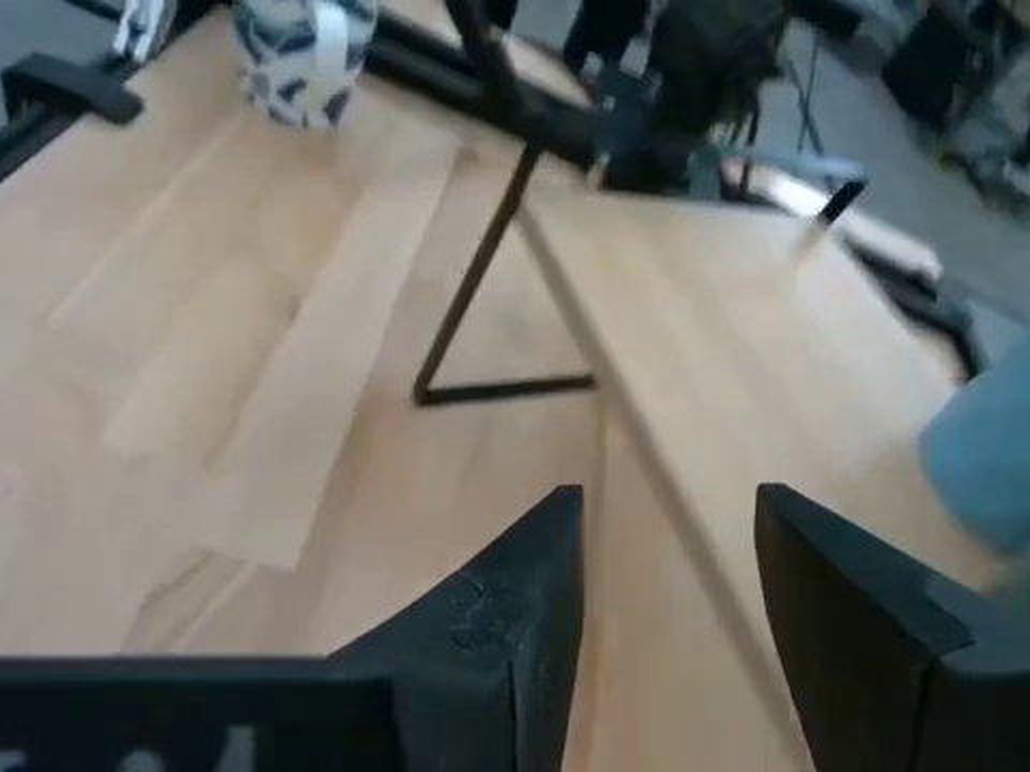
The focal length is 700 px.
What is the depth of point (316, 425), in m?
0.34
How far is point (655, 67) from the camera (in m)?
0.56
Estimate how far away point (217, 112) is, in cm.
44.0
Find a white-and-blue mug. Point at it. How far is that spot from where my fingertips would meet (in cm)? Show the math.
Where the fingertips would meet: pixel (681, 511), depth ≈ 10.9 cm
White-and-blue mug: pixel (301, 35), depth ≈ 40.3 cm
Forward = object depth - fingertip depth = 40.3 - 10.9 = 29.4 cm
Right of the fingertips ≈ -19.2 cm
Down from the fingertips ≈ -22.6 cm
Distance = sqrt(forward^2 + right^2 + down^2) = sqrt(29.4^2 + (-19.2)^2 + (-22.6)^2) = 41.8 cm
